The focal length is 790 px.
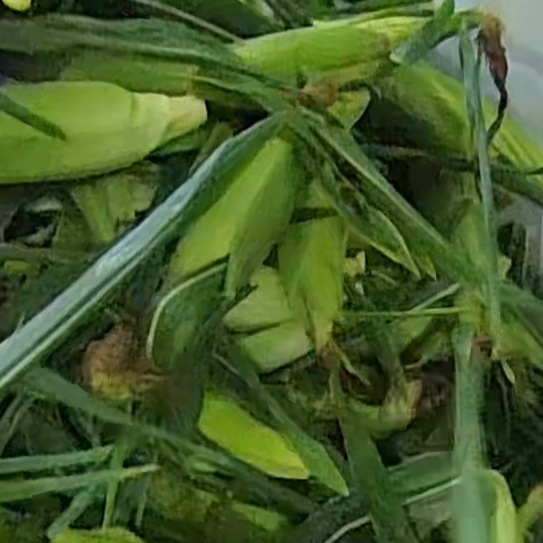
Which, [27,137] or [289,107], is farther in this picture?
[289,107]

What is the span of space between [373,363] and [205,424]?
15.2 cm

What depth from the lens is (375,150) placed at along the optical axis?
67.7 cm

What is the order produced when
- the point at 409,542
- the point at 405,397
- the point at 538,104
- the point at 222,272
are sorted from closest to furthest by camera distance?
the point at 409,542 < the point at 222,272 < the point at 405,397 < the point at 538,104

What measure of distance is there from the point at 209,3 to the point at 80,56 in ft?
0.532

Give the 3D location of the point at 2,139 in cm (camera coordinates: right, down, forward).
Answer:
(-17.0, -8.3, 50.9)

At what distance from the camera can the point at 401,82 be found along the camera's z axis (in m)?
0.646

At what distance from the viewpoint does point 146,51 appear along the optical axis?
594 millimetres

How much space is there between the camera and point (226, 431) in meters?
0.495

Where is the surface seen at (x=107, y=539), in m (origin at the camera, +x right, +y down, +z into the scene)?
(-0.098, 0.160, 0.484)

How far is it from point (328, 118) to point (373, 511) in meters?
0.295

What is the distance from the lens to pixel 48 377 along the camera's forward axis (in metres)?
0.458

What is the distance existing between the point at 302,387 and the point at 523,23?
35.1 cm

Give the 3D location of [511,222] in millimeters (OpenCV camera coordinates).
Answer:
(228, -46, 741)

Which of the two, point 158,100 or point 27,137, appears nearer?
point 27,137

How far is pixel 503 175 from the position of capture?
70.5cm

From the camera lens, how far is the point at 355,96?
637mm

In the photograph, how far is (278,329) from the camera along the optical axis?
1.964 ft

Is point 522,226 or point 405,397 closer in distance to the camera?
point 405,397

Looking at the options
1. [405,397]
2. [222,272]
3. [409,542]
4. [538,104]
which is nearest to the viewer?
[409,542]

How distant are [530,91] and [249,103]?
267 mm

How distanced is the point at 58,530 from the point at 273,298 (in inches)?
8.56

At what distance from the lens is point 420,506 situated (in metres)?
0.490
